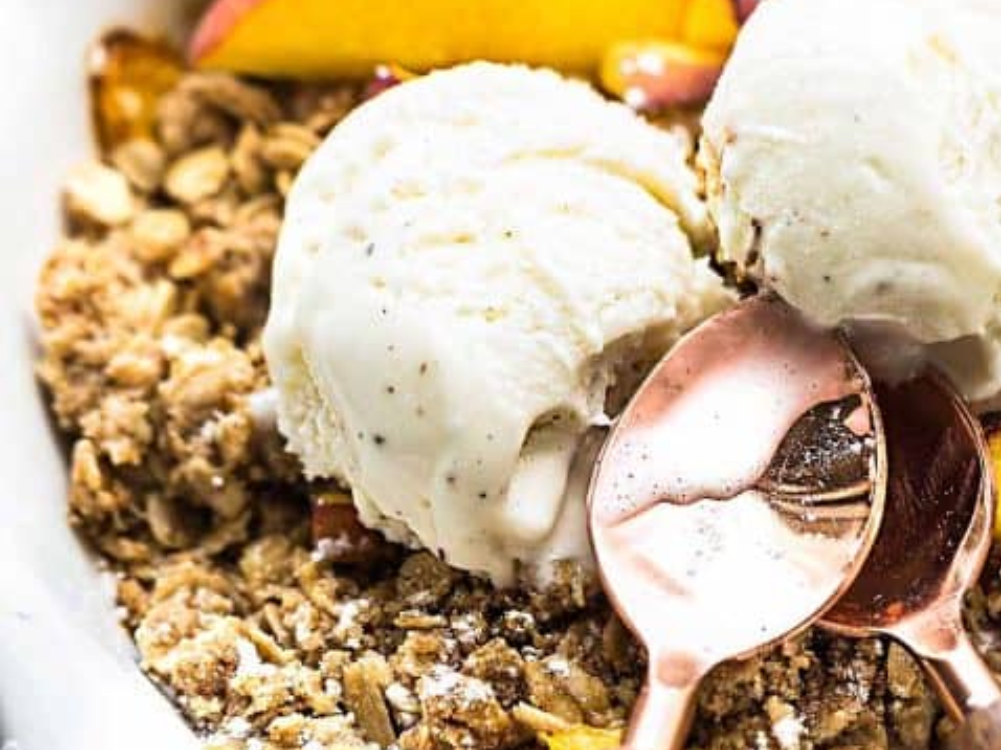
In camera coordinates, the spoon bowl located at (740, 489) has a depth of 418 mm.
To grasp the spoon bowl located at (740, 489), the gripper must open about 30 mm.
A grasp on the scoop of vanilla ice cream located at (480, 302) requires a jaw opening of about 54 mm.
